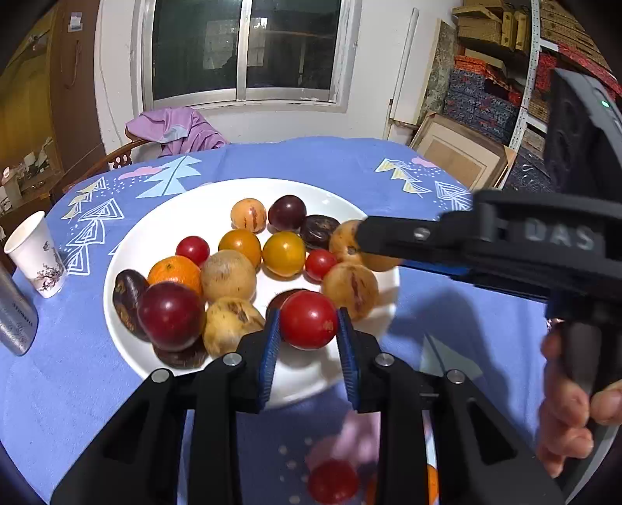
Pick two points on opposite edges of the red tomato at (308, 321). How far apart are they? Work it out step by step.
Real span ≈ 2.9 cm
Endpoints: (308, 290), (308, 349)
Span in the image = 349 − 290 = 59 px
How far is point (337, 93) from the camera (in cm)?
116.1
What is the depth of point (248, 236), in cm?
19.2
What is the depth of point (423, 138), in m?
1.210
